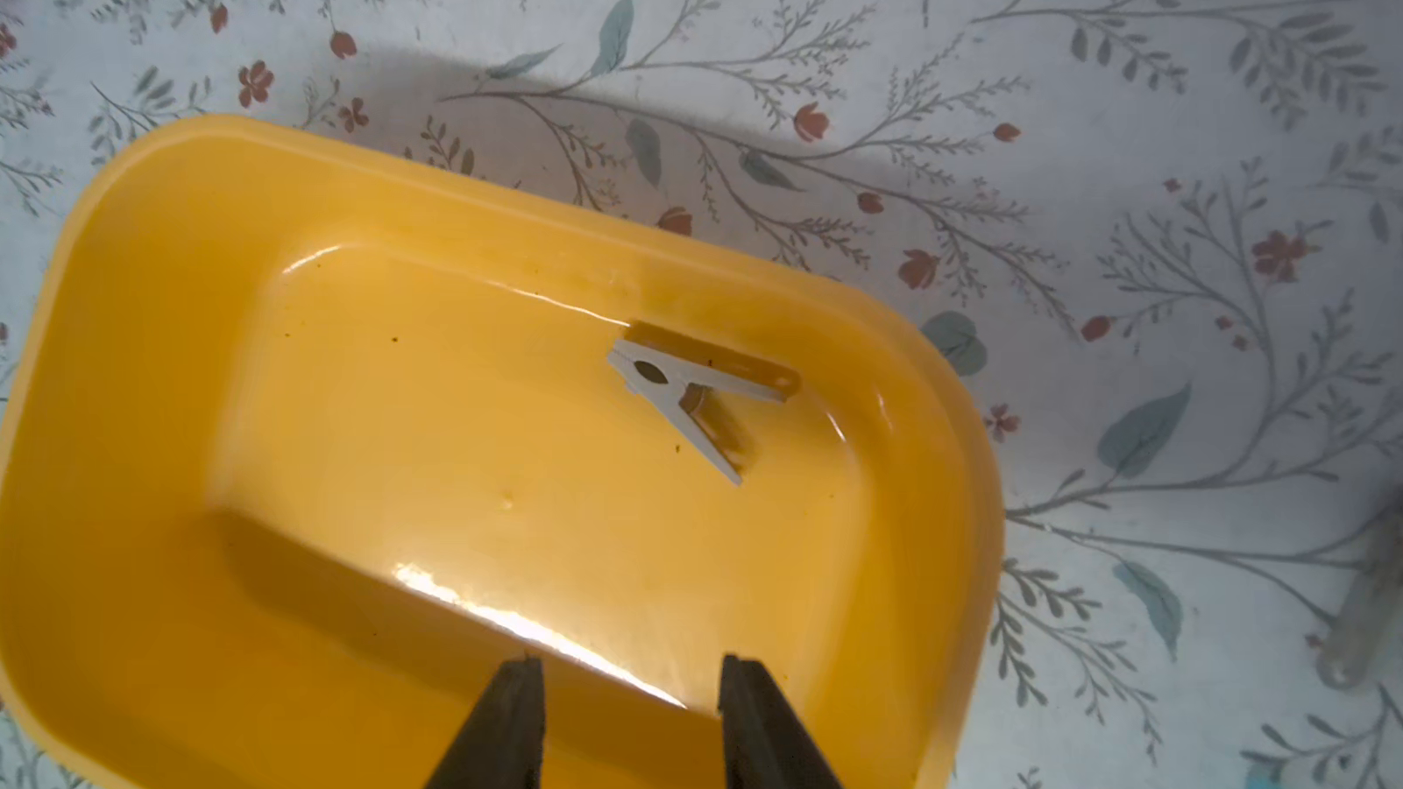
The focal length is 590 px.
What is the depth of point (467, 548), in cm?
20.5
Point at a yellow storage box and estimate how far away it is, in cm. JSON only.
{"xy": [159, 485], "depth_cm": 20.1}
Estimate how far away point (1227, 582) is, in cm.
16.7
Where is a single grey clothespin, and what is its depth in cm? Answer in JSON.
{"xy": [691, 393], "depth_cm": 19.2}
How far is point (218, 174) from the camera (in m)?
0.17
